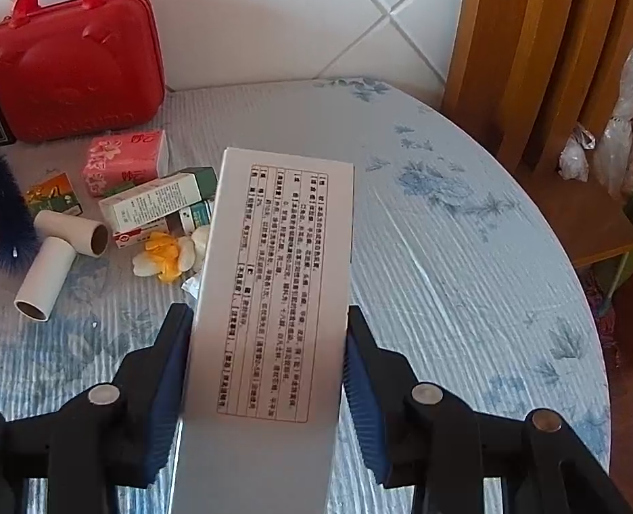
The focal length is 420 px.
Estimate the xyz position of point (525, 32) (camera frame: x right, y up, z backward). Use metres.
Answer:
(0.436, 0.424, -0.664)

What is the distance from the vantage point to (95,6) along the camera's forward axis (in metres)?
0.471

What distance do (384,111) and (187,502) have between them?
0.736 m

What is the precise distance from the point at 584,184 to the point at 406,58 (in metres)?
0.631

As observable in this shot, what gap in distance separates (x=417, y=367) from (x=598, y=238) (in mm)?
826

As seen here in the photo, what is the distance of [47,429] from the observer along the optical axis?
6.8 centimetres

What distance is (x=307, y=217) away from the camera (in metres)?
0.118

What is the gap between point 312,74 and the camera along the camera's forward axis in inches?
31.60

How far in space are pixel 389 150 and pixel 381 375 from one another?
0.606 meters

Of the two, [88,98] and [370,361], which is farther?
[88,98]

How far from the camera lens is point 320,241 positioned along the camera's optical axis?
0.117m

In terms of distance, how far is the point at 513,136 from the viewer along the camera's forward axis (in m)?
0.847

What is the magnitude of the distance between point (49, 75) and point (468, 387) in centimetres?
71.8

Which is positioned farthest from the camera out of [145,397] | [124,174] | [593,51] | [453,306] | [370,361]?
[593,51]

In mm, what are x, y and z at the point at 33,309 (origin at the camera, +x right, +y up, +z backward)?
(-334, -73, -412)

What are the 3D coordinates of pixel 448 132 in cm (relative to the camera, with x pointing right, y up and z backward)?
(24.3, 21.8, -70.4)

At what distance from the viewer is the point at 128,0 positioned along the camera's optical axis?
0.490 metres

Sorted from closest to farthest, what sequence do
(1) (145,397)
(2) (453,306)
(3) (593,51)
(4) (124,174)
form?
(1) (145,397), (2) (453,306), (4) (124,174), (3) (593,51)

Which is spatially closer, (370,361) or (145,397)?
(145,397)

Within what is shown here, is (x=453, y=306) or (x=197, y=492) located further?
(x=453, y=306)

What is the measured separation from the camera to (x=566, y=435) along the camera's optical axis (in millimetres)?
69

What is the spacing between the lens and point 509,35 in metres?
0.681

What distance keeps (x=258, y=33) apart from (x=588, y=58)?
0.725m
